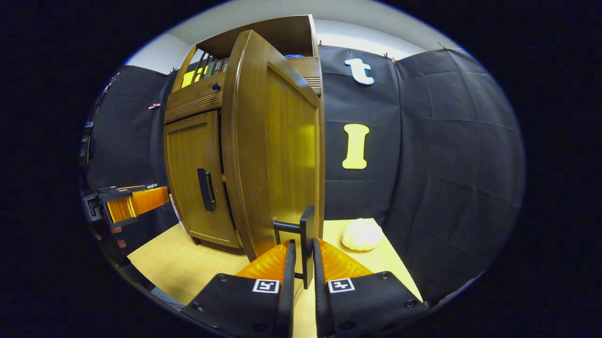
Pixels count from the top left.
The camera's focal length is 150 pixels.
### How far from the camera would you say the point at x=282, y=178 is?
roughly 13.3 cm

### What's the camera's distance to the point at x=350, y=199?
roughly 55.7 cm

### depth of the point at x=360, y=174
roughly 53.5 cm

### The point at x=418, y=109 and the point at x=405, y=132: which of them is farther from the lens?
the point at x=405, y=132

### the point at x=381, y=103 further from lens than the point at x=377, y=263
yes

